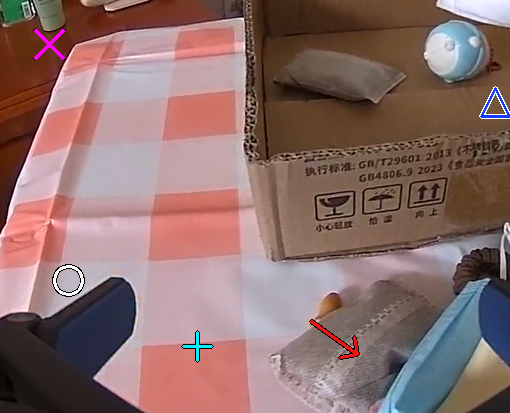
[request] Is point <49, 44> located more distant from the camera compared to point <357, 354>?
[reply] yes
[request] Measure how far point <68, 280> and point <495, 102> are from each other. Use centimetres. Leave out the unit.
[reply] 30.9
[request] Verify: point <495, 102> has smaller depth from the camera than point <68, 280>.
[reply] no
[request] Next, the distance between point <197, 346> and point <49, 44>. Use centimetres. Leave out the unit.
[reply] 51.8
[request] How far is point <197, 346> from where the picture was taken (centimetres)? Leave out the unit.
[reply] 27.2
